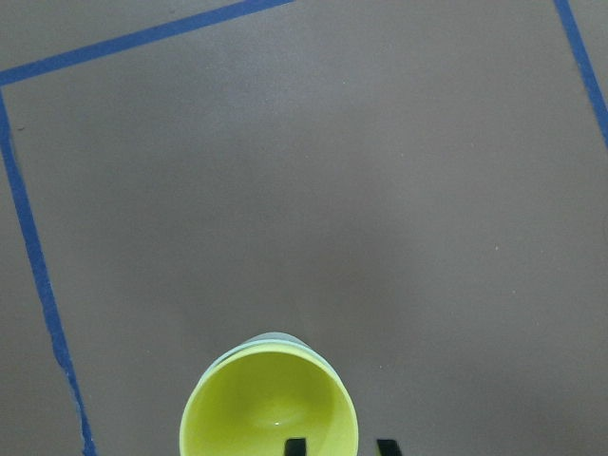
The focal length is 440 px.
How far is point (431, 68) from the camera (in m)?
0.310
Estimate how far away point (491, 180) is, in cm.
30.5
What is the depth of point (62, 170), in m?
0.298
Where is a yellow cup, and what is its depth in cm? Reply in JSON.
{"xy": [269, 406], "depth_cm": 24.9}
